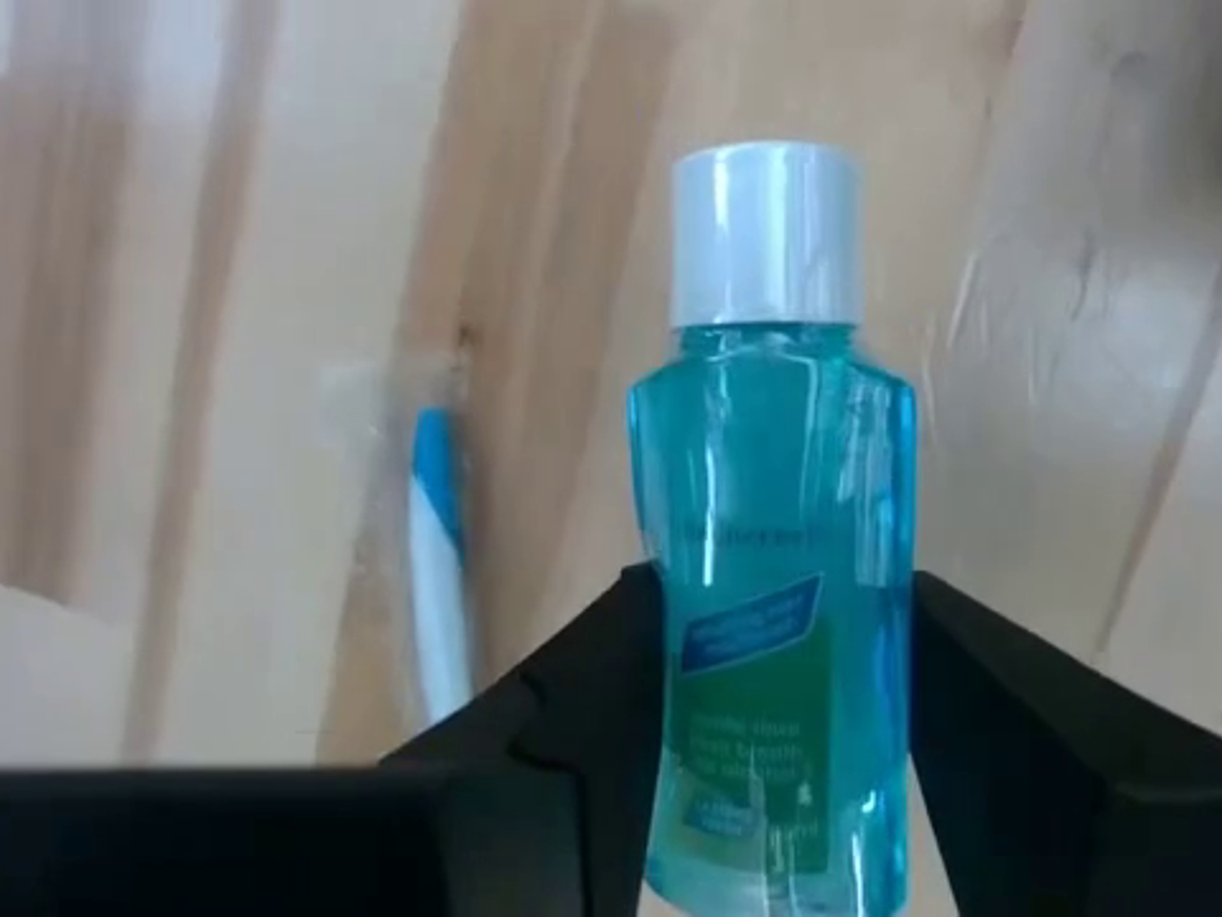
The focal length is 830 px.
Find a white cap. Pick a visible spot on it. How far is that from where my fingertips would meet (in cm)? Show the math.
Where the fingertips would meet: pixel (784, 603), depth ≈ 10.9 cm
White cap: pixel (762, 192), depth ≈ 8.8 cm
Ahead = object depth − fingertip depth = 8.8 − 10.9 = -2.1 cm
Right of the fingertips ≈ -0.4 cm
Down from the fingertips ≈ -4.7 cm
Distance = √(ahead² + right² + down²) = √((-2.1)² + (-0.4)² + (-4.7)²) = 5.2 cm
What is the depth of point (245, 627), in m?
0.164
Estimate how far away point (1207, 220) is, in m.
0.124
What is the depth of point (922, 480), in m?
0.137
